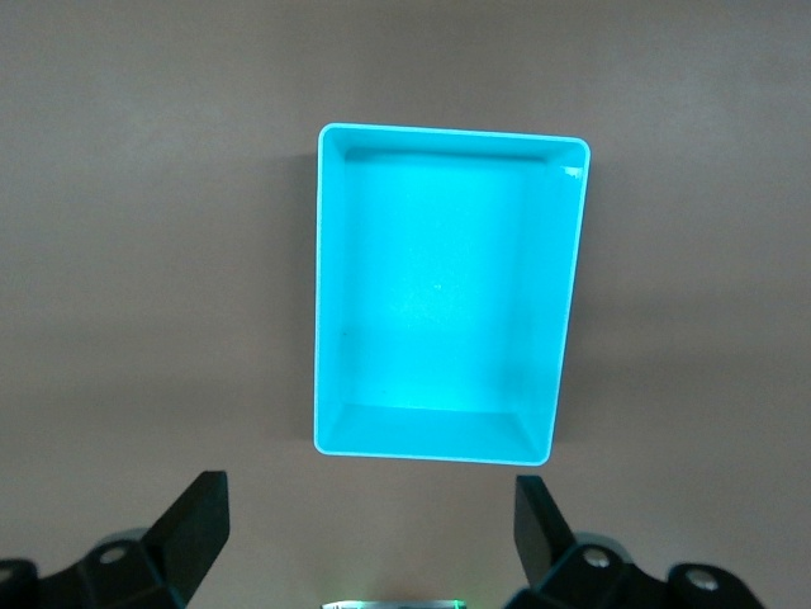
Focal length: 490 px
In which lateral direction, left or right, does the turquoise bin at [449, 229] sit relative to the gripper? right
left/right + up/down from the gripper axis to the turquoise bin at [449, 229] right: 5.8 cm, up: 10.0 cm
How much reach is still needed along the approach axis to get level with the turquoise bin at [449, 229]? about 38.4 cm
